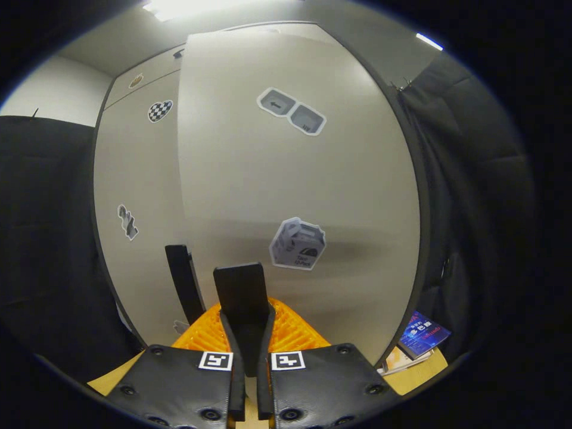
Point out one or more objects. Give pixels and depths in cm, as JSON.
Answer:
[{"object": "square coded marker", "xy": [215, 361], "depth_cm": 5.2}]

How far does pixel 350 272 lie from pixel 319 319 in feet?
0.184

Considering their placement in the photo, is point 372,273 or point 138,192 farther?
point 138,192

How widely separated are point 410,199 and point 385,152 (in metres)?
0.056

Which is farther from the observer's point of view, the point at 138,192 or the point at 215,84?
the point at 138,192

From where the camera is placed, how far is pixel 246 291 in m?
0.107

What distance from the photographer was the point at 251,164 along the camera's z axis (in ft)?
0.472

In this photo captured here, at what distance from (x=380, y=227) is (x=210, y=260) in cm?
14.8

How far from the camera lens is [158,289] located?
0.218 meters

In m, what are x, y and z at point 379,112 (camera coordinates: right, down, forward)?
(0.107, -0.122, 0.161)

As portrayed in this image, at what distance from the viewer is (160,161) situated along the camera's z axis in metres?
0.210

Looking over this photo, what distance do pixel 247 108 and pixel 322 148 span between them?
7.6 cm

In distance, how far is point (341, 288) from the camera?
154 mm

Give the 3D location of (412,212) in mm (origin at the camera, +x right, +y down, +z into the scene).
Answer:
(126, -3, 161)

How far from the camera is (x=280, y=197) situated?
0.147m

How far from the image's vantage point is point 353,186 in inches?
6.12

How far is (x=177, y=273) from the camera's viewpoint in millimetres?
178
